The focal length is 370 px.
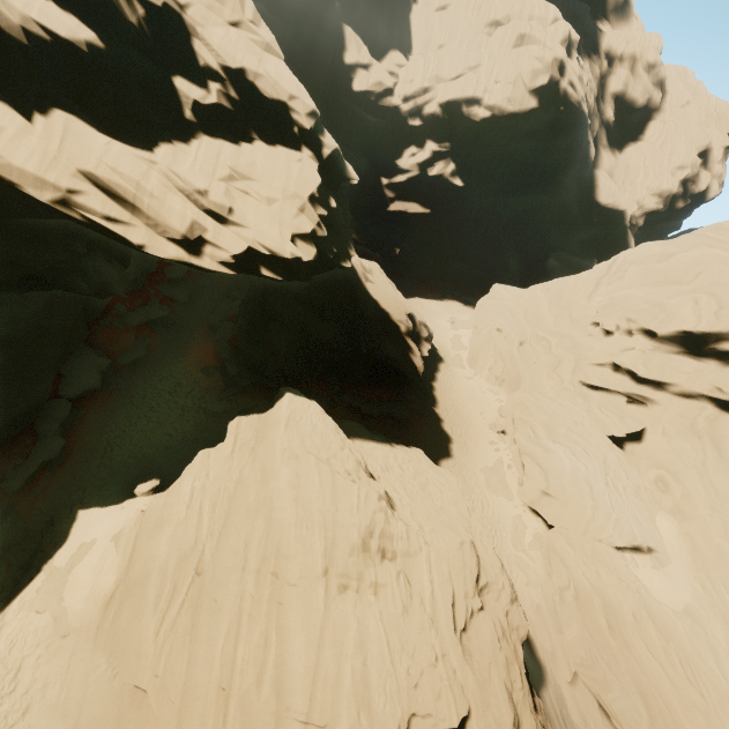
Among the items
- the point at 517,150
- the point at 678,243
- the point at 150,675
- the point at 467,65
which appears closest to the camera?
the point at 150,675

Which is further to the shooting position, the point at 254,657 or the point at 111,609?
the point at 111,609

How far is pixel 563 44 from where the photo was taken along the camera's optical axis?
53901 millimetres

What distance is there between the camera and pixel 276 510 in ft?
43.4

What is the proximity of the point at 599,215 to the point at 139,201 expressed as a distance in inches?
3398

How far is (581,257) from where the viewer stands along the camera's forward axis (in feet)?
254

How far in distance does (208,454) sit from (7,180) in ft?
40.2

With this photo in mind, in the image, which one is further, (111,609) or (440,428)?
(440,428)

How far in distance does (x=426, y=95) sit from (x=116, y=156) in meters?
52.5

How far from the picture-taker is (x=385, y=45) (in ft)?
172

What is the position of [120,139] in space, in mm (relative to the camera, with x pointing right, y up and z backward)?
(-9327, 8601, -14117)

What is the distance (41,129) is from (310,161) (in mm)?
10529

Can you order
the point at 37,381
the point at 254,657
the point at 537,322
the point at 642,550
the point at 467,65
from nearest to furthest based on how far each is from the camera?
the point at 254,657 < the point at 37,381 < the point at 642,550 < the point at 537,322 < the point at 467,65

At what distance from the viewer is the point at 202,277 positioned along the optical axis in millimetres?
41074

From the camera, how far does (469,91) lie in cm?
5096

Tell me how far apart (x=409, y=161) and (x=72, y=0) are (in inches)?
1974

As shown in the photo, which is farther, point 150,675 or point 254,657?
point 150,675

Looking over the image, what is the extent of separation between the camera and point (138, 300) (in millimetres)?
30641

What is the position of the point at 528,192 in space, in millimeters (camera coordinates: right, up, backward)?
(28048, 29464, -63655)

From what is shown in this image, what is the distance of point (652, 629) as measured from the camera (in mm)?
22516

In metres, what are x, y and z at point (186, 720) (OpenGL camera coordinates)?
(-5.76, -11.50, -11.85)

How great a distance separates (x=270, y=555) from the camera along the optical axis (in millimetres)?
12893

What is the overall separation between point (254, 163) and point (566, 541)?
102ft
